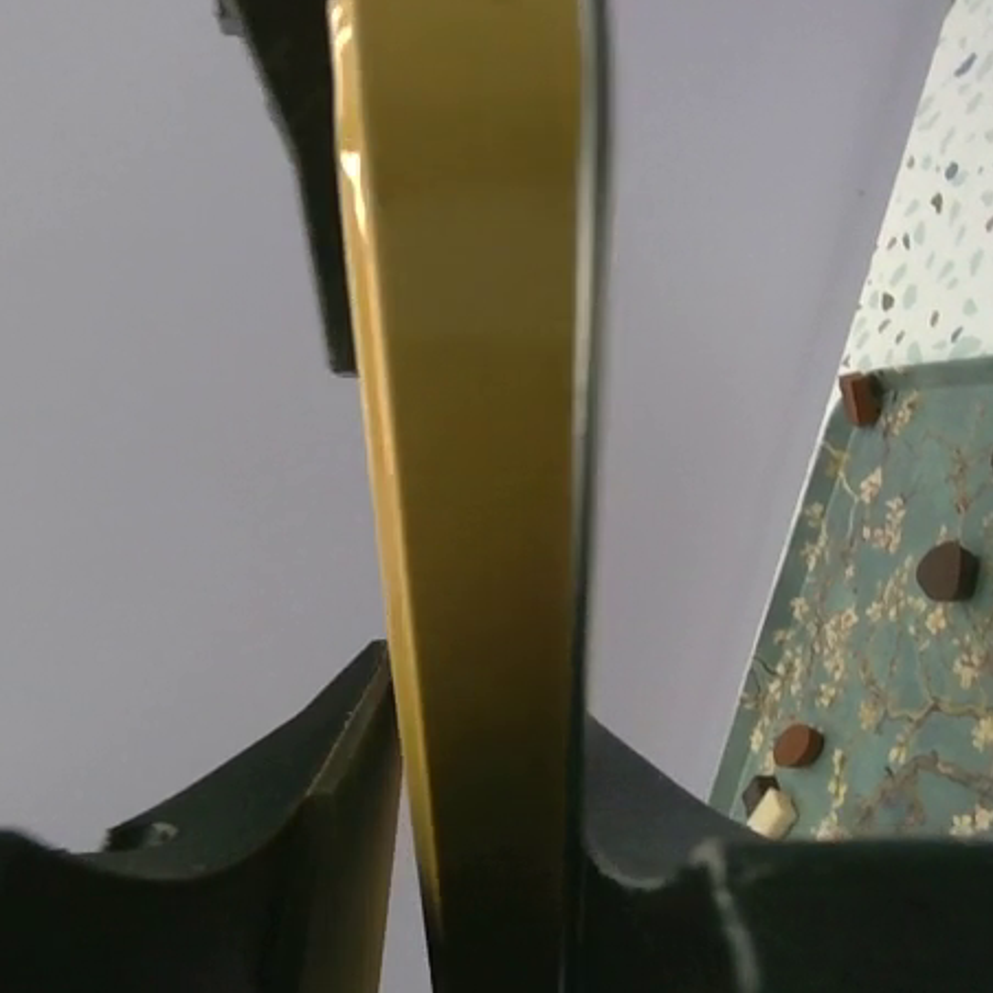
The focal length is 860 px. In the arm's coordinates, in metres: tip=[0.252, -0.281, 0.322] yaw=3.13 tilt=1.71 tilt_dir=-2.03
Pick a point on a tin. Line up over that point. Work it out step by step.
Tin: at (460, 466)
Going straight down, the gripper lands: right of the picture
Gap right in the picture ≈ 0.055 m (as if seen from straight overhead; perspective puts the point's pixel left of the landing spot)
Gap up in the picture ≈ -0.068 m
Picture right, in the arm's axes = (cos(yaw), sin(yaw)) = (cos(3.13), sin(3.13)) = (-1.000, 0.012)
Picture up, in the arm's axes = (-sin(yaw), cos(yaw)) = (-0.012, -1.000)
Move = gap right × picture right + gap up × picture up = 0.055 × (-1.000, 0.012) + (-0.068) × (-0.012, -1.000) = (-0.054, 0.069) m
Goal = tip + move = (0.252, -0.281) + (-0.054, 0.069) = (0.198, -0.212) m
Distance to move = √((-0.054)² + 0.069²) = 0.088 m
Lined up before the move (within 0.02 m)? 0.088 ≥ 0.02, so no
